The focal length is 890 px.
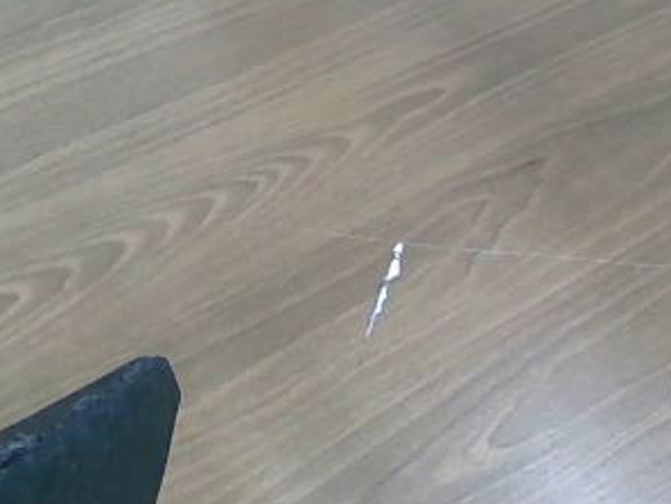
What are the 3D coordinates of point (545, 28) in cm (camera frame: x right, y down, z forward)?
(11.6, -12.3, 47.8)

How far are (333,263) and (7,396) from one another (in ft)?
0.49

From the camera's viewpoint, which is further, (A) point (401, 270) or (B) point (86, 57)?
(B) point (86, 57)

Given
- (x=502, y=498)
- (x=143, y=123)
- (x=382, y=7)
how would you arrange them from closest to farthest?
(x=502, y=498)
(x=143, y=123)
(x=382, y=7)

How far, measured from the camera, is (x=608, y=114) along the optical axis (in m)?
0.46

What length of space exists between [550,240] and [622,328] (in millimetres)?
56

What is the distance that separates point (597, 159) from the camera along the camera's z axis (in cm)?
45.0

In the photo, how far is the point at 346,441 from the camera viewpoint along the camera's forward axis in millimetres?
388

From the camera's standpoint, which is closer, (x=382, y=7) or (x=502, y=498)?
(x=502, y=498)

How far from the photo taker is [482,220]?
43.2cm

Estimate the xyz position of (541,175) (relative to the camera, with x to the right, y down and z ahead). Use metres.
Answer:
(0.105, -0.039, 0.444)

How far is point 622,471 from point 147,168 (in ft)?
0.86

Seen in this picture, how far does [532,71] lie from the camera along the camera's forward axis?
46.6cm

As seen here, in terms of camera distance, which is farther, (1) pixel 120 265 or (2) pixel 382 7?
(2) pixel 382 7

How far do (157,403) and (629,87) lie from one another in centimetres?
39.2

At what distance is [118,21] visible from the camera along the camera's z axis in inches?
18.03

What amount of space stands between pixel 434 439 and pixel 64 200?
20.1 centimetres

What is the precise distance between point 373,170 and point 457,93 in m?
0.06

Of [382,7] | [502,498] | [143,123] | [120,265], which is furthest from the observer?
[382,7]

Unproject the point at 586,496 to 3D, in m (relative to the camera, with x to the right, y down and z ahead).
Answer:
(0.113, 0.110, 0.385)

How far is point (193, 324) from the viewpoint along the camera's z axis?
1.321 feet

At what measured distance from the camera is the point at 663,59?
47.7 cm

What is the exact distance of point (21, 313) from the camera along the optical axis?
400 millimetres
